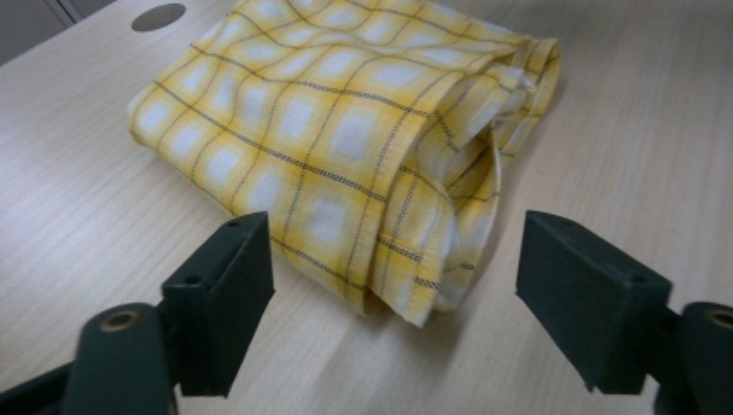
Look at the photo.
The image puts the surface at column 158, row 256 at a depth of 17.1 centimeters.
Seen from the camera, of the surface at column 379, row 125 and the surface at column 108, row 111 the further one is the surface at column 108, row 111.
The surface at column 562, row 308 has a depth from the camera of 8.2 centimeters.
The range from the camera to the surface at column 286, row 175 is 14.1 centimeters.
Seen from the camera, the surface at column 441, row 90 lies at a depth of 12.7 centimeters.
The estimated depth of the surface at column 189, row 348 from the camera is 6.8 centimeters.
